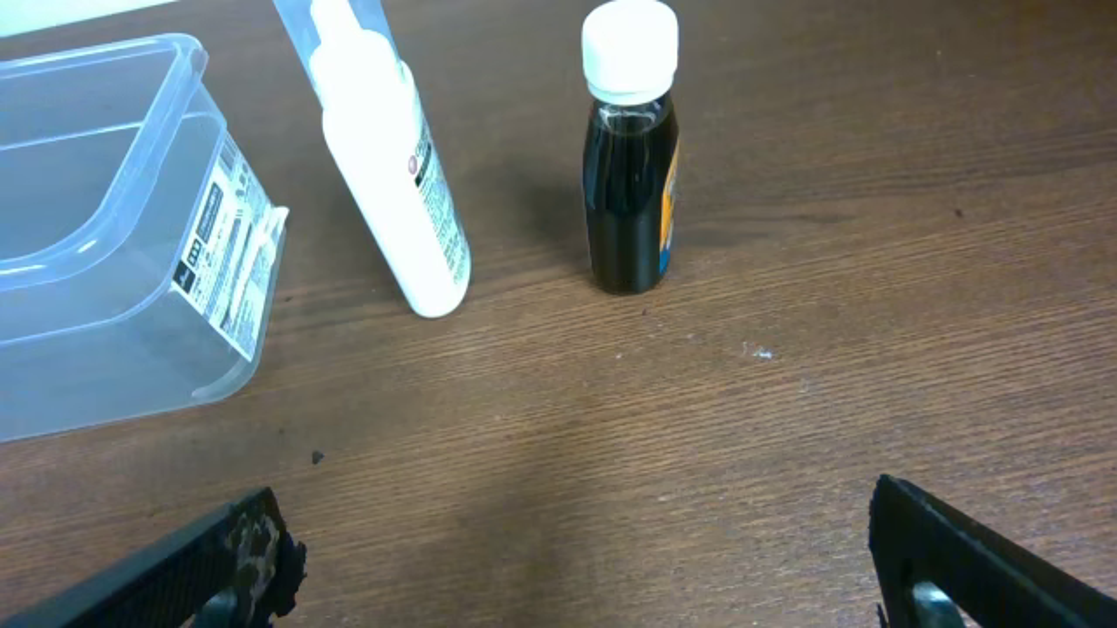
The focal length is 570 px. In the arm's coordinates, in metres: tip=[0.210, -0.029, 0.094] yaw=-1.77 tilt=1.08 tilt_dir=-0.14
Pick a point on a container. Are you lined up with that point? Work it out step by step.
Container: pixel (142, 220)
Where the gripper would land if it went straight down: (590, 620)
Gap right in the picture ≈ -0.144 m
Gap up in the picture ≈ 0.110 m
Picture right, in the arm's axes = (cos(yaw), sin(yaw)) = (cos(-1.77), sin(-1.77)) = (-0.198, -0.980)
Picture up, in the arm's axes = (-sin(yaw), cos(yaw)) = (0.980, -0.198)
Move = gap right * picture right + gap up * picture up = -0.144 * (-0.198, -0.980) + 0.110 * (0.980, -0.198) = (0.136, 0.119) m
Target = tip + move = (0.210, -0.029) + (0.136, 0.119) = (0.346, 0.090) m
Length of the move = sqrt(0.136^2 + 0.119^2) = 0.181 m
Lined up (within 0.02 m)? 0.181 >= 0.02, so no
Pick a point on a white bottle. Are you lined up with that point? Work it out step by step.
White bottle: pixel (374, 121)
Where the gripper would land if it went straight down: (590, 620)
Gap right in the picture ≈ -0.059 m
Gap up in the picture ≈ 0.129 m
Picture right, in the arm's axes = (cos(yaw), sin(yaw)) = (cos(-1.77), sin(-1.77)) = (-0.198, -0.980)
Picture up, in the arm's axes = (-sin(yaw), cos(yaw)) = (0.980, -0.198)
Move = gap right * picture right + gap up * picture up = -0.059 * (-0.198, -0.980) + 0.129 * (0.980, -0.198) = (0.138, 0.032) m
Target = tip + move = (0.210, -0.029) + (0.138, 0.032) = (0.348, 0.003) m
Length of the move = sqrt(0.138^2 + 0.032^2) = 0.142 m
Lined up (within 0.02 m)? 0.142 >= 0.02, so no
